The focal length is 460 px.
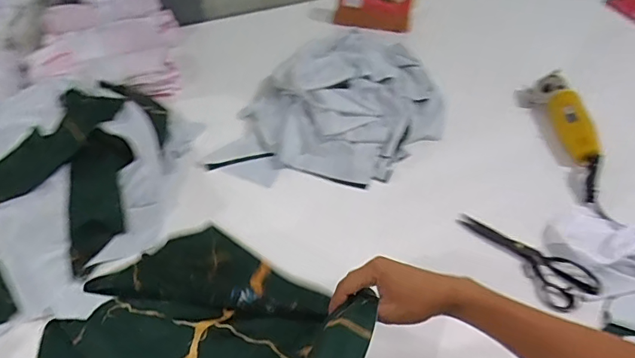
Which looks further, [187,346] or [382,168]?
[382,168]

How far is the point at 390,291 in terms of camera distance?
19.59 inches

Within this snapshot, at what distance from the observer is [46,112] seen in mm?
774

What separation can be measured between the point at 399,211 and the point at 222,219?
30.9cm

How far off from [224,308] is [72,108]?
44.6 centimetres

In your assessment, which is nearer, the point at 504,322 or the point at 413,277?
the point at 504,322

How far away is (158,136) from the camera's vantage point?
840 mm

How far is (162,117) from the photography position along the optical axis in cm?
90.2

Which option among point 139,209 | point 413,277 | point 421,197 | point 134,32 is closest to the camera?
point 413,277

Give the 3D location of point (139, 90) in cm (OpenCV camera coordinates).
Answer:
(-36.6, -18.1, 94.4)

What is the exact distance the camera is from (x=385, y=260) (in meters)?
0.521

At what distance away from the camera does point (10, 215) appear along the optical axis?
0.675m

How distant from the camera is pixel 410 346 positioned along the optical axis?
65.2 centimetres

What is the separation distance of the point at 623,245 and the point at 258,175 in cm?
61.8

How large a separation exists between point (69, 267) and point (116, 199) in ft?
0.390

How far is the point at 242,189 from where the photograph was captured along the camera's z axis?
813 mm

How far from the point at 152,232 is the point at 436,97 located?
65.8cm

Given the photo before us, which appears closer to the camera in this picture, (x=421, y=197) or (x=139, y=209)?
(x=139, y=209)

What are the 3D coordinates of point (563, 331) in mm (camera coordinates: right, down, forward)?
(240, 149, 447)

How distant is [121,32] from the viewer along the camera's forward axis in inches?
43.63

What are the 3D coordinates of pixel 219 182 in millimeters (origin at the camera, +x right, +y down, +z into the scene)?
(-175, 7, 822)

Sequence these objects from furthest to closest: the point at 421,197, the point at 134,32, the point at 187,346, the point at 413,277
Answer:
1. the point at 134,32
2. the point at 421,197
3. the point at 187,346
4. the point at 413,277

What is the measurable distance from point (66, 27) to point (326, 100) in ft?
2.251
